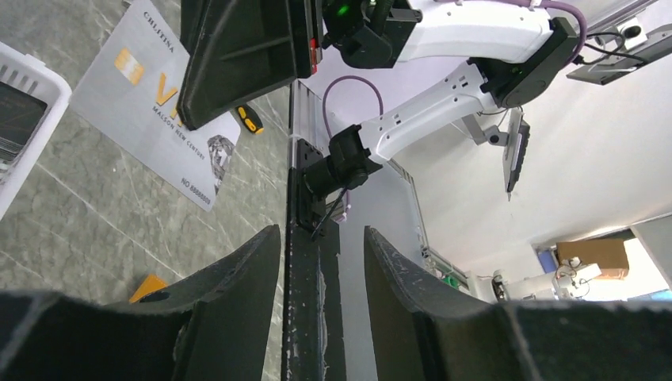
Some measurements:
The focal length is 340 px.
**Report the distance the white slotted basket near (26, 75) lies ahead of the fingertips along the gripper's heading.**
192 mm more.

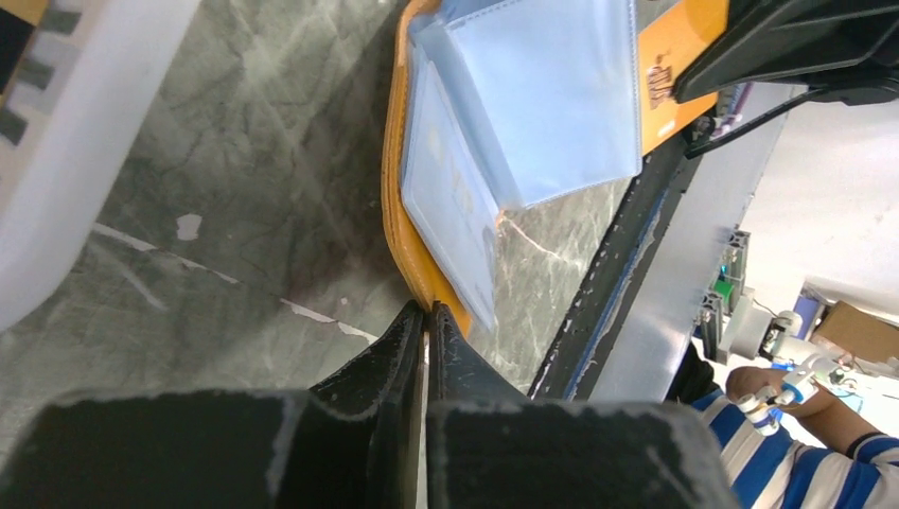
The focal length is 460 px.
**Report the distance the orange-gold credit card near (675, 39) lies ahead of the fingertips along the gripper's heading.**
81 mm more.

